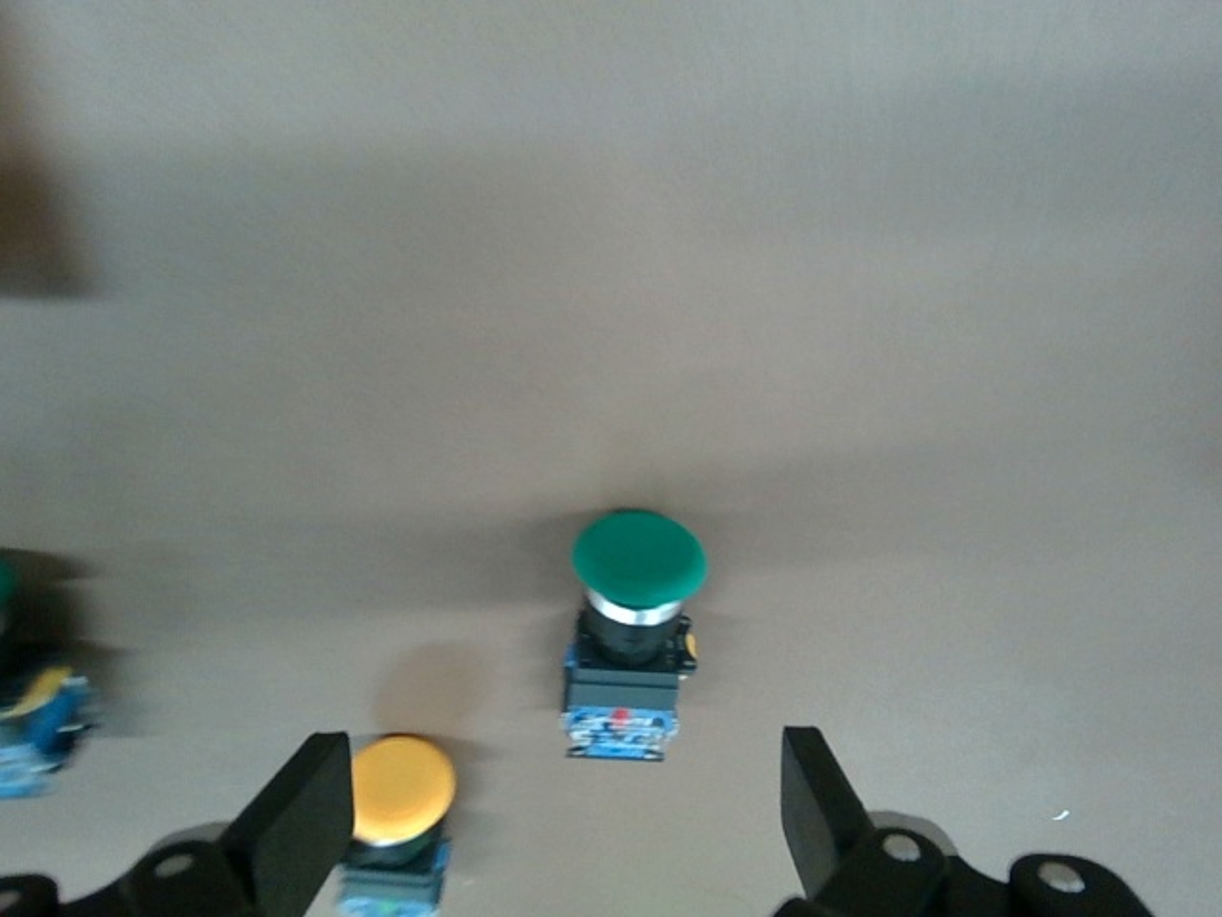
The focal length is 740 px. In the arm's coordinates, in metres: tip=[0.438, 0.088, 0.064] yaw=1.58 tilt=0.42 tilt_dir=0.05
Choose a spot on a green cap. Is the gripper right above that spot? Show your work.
Green cap: at (638, 558)
Spot straight below the gripper: (577, 545)
Error right in the picture ≈ 0.018 m
Error up in the picture ≈ 0.010 m
Picture right, in the arm's axes = (cos(yaw), sin(yaw)) = (cos(1.58), sin(1.58)) = (-0.009, 1.000)
Picture up, in the arm's axes = (-sin(yaw), cos(yaw)) = (-1.000, -0.009)
Move = error right × picture right + error up × picture up = 0.018 × (-0.009, 1.000) + 0.010 × (-1.000, -0.009) = (-0.010, 0.018) m
Target = tip + move = (0.438, 0.088) + (-0.010, 0.018) = (0.428, 0.106) m
Distance to move = √((-0.010)² + 0.018²) = 0.021 m
Lined up (within 0.02 m)? 0.021 ≥ 0.02, so no
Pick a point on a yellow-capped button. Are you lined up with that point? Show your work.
Yellow-capped button: at (405, 782)
Spot straight below the gripper: (577, 545)
Error right in the picture ≈ -0.062 m
Error up in the picture ≈ -0.083 m
Picture right, in the arm's axes = (cos(yaw), sin(yaw)) = (cos(1.58), sin(1.58)) = (-0.009, 1.000)
Picture up, in the arm's axes = (-sin(yaw), cos(yaw)) = (-1.000, -0.009)
Move = error right × picture right + error up × picture up = -0.062 × (-0.009, 1.000) + (-0.083) × (-1.000, -0.009) = (0.084, -0.061) m
Target = tip + move = (0.438, 0.088) + (0.084, -0.061) = (0.522, 0.027) m
Distance to move = √(0.084² + (-0.061)²) = 0.104 m
Lined up (within 0.02 m)? 0.104 ≥ 0.02, so no
